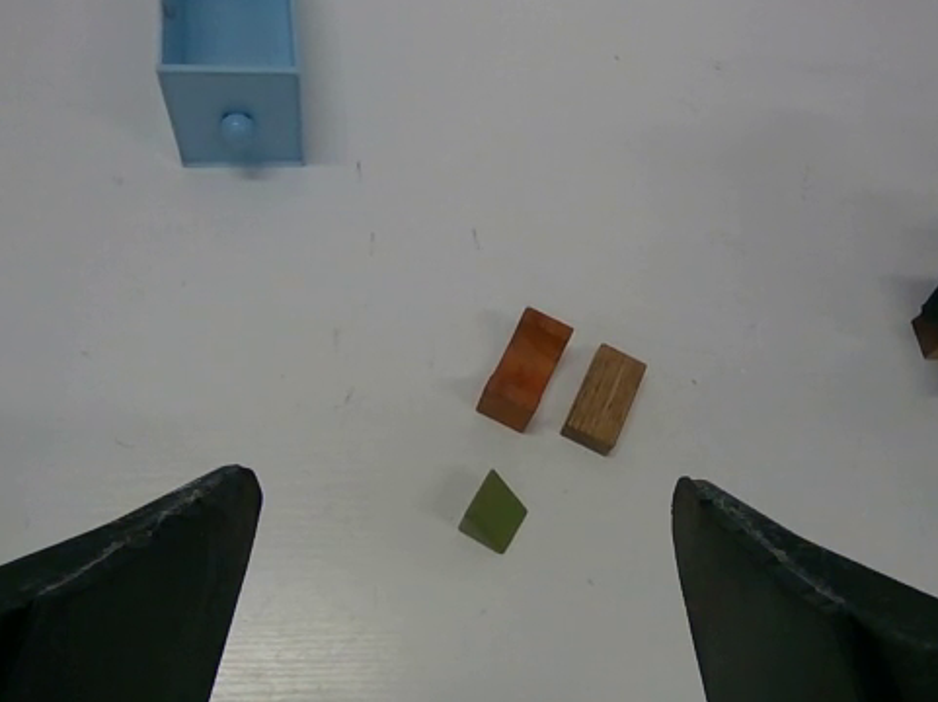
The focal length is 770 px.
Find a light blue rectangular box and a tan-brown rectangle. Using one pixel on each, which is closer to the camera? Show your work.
Light blue rectangular box: at (227, 32), depth ≈ 50.6 cm
Tan-brown rectangle: at (605, 398), depth ≈ 43.2 cm
Comparison: 43.2 < 50.6
Closer: tan-brown rectangle
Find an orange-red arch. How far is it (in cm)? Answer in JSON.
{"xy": [525, 367], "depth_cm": 43.0}
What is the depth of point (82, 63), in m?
0.480
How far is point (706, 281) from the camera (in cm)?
49.7
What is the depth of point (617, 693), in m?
0.382
